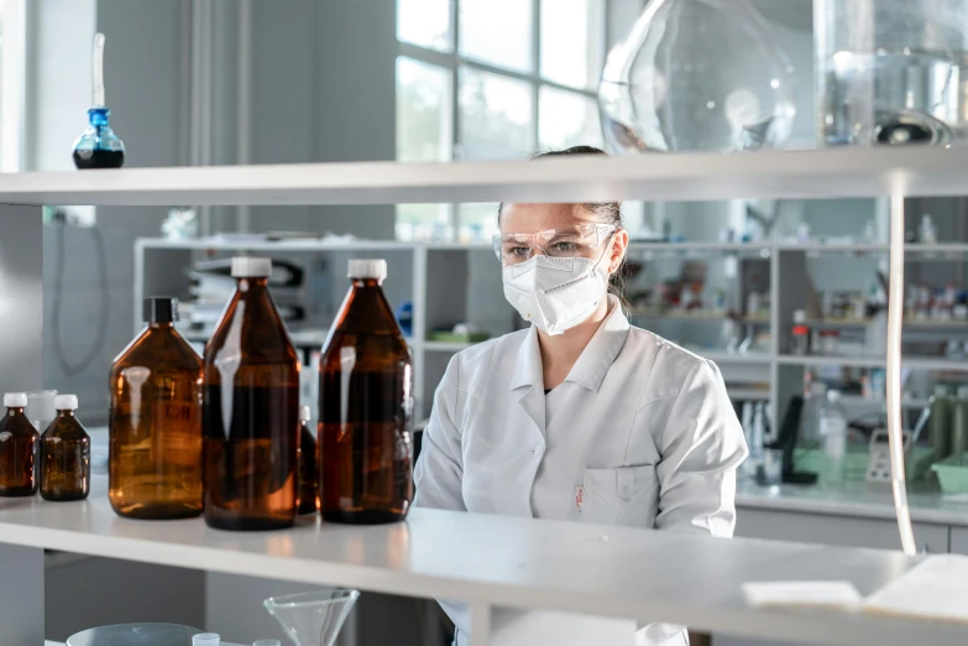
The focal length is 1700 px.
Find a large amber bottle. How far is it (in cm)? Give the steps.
Pixel: (251, 409)
Endpoints: (249, 527), (251, 258)
Size in pixels = √((251 − 249)² + (527 − 258)²) = 269 px
True size ≈ 24.4 cm
Distance = focal length × true size / size in pixels = 1700 × 24.4 / 269 = 154.2 cm
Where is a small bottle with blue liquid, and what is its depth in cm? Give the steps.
Pixel: (98, 129)
Endpoints: (98, 167), (99, 34)
Size in pixels = √((99 − 98)² + (167 − 34)²) = 133 px
True size ≈ 13.1 cm
Distance = focal length × true size / size in pixels = 1700 × 13.1 / 133 = 167.4 cm
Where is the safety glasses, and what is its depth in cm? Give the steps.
Pixel: (553, 243)
Endpoints: (495, 250), (617, 229)
Size in pixels = √((617 − 495)² + (250 − 229)²) = 124 px
True size ≈ 16.3 cm
Distance = focal length × true size / size in pixels = 1700 × 16.3 / 124 = 223.5 cm
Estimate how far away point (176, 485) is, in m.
1.62
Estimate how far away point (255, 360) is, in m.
1.53
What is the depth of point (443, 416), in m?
2.33
